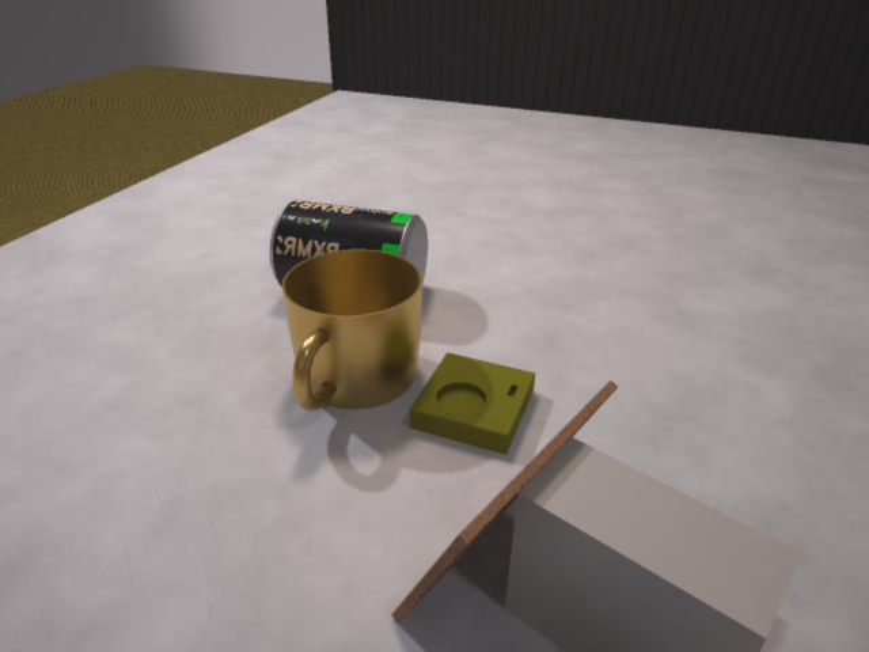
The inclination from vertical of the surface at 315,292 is 2°.
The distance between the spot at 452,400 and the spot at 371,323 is 3.0 in.
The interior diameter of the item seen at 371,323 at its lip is 3.3 in.
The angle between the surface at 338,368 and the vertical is 3°.
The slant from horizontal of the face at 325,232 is 41°.
